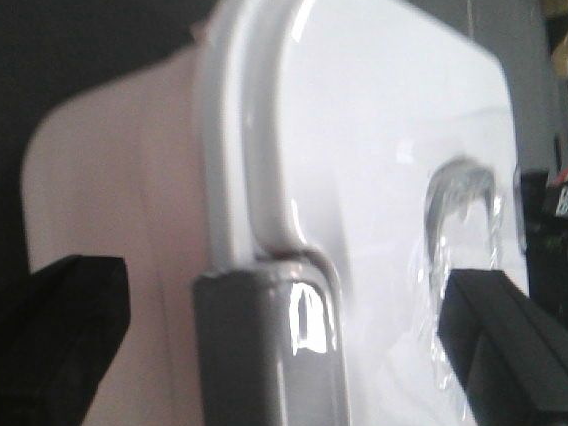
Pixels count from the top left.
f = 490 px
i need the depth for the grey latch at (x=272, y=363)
~11.0 centimetres
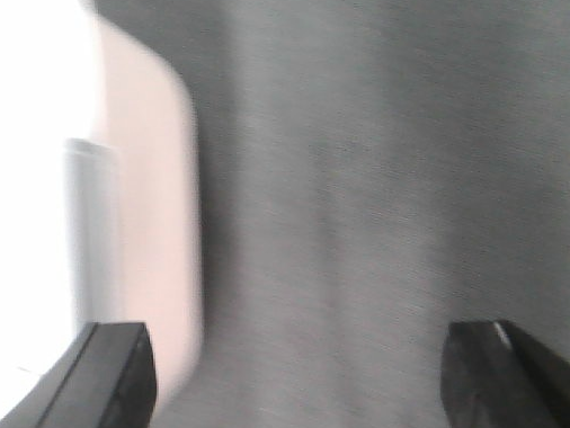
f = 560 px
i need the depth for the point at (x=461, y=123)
~29.7 centimetres
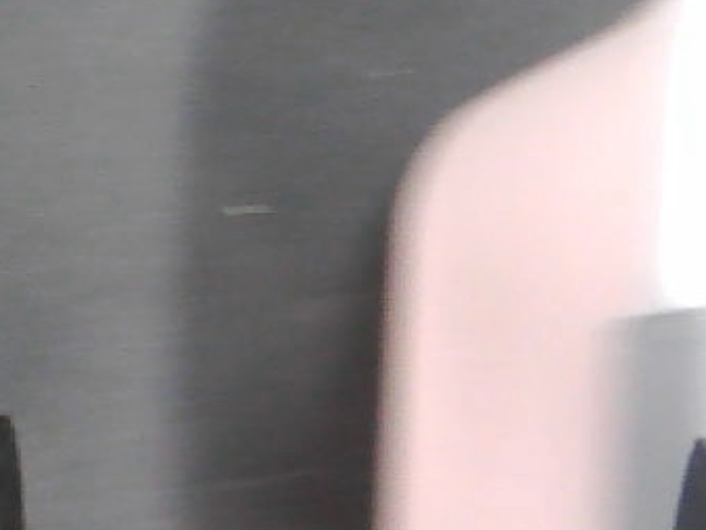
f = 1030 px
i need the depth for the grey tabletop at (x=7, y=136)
~25.9 centimetres
